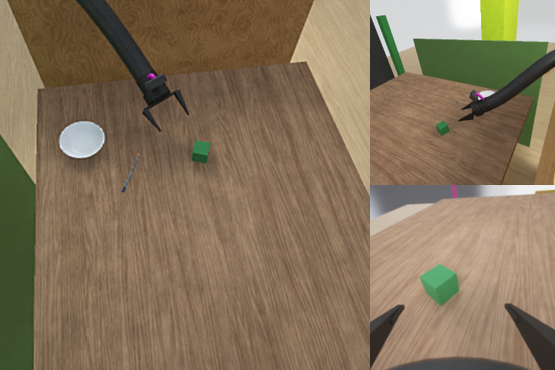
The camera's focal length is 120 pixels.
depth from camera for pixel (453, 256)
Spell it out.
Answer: Thirty-five centimetres
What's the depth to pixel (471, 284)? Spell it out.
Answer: Twenty-six centimetres
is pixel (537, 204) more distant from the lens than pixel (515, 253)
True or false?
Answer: True
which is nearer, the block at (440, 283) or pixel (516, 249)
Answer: The block at (440, 283)
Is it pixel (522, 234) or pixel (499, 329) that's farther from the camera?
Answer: Pixel (522, 234)
